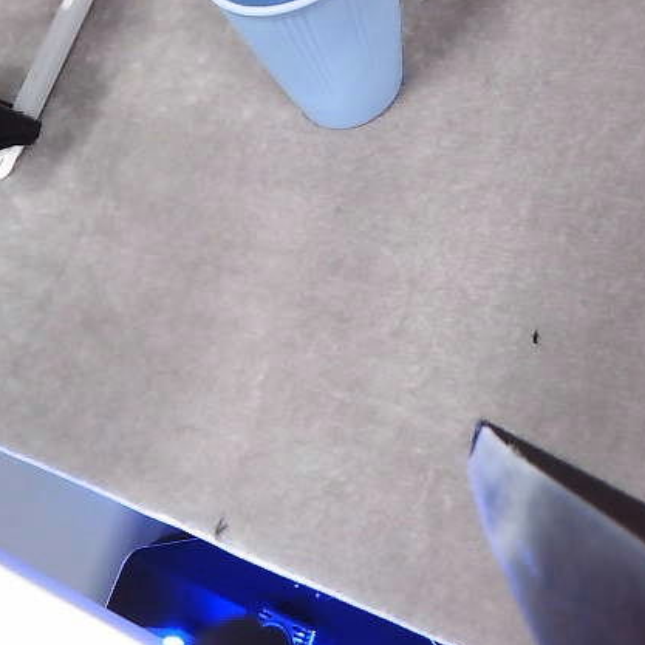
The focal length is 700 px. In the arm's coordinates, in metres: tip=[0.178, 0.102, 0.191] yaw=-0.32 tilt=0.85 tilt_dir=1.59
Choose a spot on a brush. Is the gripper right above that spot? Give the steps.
Brush: pixel (58, 42)
Spot straight below the gripper: (382, 532)
Offset right in the picture ≈ -0.180 m
Offset up in the picture ≈ 0.304 m
Picture right, in the arm's axes = (cos(yaw), sin(yaw)) = (cos(-0.32), sin(-0.32)) = (0.949, -0.315)
Picture up, in the arm's axes = (-sin(yaw), cos(yaw)) = (0.315, 0.949)
Move = offset right * picture right + offset up * picture up = -0.180 * (0.949, -0.315) + 0.304 * (0.315, 0.949) = (-0.075, 0.345) m
New position = tip + move = (0.178, 0.102) + (-0.075, 0.345) = (0.103, 0.447) m
Length of the move = sqrt((-0.075)^2 + 0.345^2) = 0.353 m
Lined up (within 0.02 m)? 0.353 >= 0.02, so no
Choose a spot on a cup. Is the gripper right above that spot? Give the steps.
Cup: pixel (311, 19)
Spot straight below the gripper: (382, 532)
Offset right in the picture ≈ 0.004 m
Offset up in the picture ≈ 0.177 m
Picture right, in the arm's axes = (cos(yaw), sin(yaw)) = (cos(-0.32), sin(-0.32)) = (0.949, -0.315)
Picture up, in the arm's axes = (-sin(yaw), cos(yaw)) = (0.315, 0.949)
Move = offset right * picture right + offset up * picture up = 0.004 * (0.949, -0.315) + 0.177 * (0.315, 0.949) = (0.060, 0.167) m
New position = tip + move = (0.178, 0.102) + (0.060, 0.167) = (0.238, 0.269) m
Length of the move = sqrt(0.060^2 + 0.167^2) = 0.177 m
Lined up (within 0.02 m)? 0.177 >= 0.02, so no
